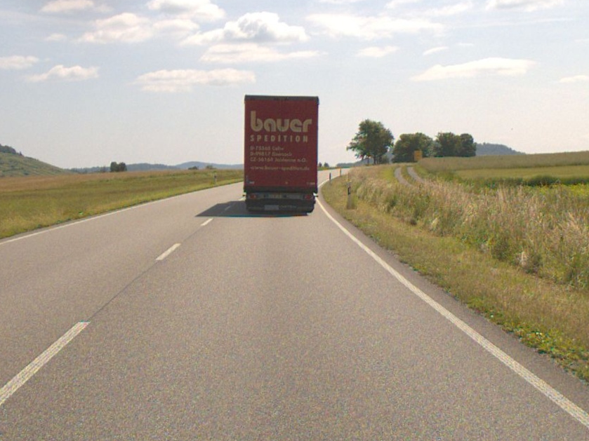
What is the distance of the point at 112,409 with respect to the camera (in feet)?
23.8

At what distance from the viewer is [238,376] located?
8481 millimetres

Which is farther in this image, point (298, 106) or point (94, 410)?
point (298, 106)

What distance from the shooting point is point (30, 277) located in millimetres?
15924

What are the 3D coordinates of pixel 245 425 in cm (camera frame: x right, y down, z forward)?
(-29, 117, 684)

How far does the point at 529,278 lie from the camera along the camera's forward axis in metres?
16.2

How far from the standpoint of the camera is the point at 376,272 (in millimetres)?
17297

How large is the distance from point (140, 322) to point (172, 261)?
764 cm

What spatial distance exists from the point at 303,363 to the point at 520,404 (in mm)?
2059

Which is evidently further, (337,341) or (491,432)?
(337,341)

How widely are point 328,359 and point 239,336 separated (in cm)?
140

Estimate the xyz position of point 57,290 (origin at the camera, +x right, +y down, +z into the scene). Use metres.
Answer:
(-2.99, 0.84, 14.28)

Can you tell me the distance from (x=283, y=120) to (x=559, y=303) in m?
25.6

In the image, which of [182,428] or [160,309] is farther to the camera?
[160,309]

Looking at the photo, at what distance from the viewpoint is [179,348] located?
9711 mm

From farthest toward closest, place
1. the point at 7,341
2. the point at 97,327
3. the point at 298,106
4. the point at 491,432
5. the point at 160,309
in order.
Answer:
the point at 298,106, the point at 160,309, the point at 97,327, the point at 7,341, the point at 491,432

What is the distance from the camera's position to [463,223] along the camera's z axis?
26.9 metres

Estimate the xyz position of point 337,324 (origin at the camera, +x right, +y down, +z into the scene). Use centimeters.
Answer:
(42, 99, 1136)

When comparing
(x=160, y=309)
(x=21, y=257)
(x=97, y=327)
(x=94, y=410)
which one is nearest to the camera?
(x=94, y=410)

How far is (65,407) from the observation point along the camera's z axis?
23.9 feet

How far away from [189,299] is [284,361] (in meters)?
4.26

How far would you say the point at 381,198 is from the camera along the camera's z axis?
46.3m

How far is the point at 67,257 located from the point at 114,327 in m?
8.89
